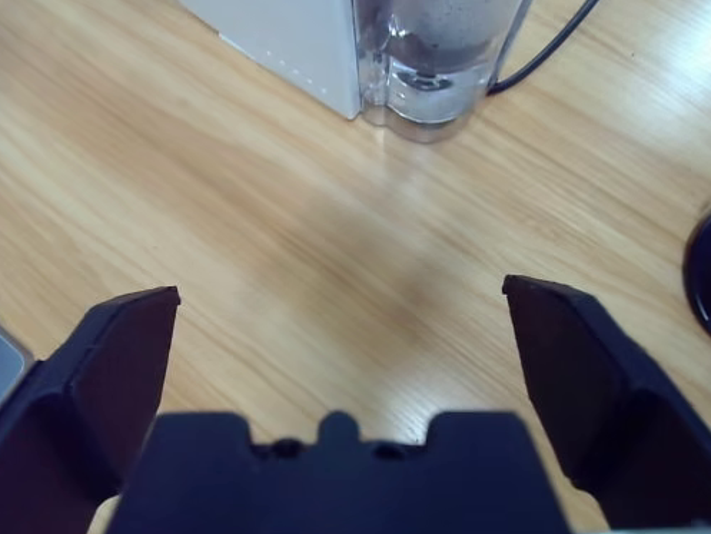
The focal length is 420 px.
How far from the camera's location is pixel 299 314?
28.6 cm

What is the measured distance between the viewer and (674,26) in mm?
314

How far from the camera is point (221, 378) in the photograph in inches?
10.98

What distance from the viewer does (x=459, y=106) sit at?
0.273 m

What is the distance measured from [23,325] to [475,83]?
0.344 meters

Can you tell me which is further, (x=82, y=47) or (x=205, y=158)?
(x=82, y=47)

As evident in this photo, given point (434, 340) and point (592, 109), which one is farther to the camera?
point (592, 109)

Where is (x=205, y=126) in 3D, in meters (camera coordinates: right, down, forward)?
(-0.111, -0.102, 0.320)

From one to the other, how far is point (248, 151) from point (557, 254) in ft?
0.734

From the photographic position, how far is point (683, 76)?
307 millimetres

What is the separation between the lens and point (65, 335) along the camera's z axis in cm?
29.1

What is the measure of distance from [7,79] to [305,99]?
244 mm

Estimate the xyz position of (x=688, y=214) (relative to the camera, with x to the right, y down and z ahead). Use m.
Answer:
(0.215, -0.034, 0.286)

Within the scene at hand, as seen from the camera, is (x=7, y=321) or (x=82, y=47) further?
(x=82, y=47)

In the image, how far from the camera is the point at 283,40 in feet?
0.903

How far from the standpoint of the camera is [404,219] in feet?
0.973

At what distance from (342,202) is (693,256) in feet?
0.738

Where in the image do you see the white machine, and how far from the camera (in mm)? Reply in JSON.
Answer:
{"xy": [275, 6], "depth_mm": 250}
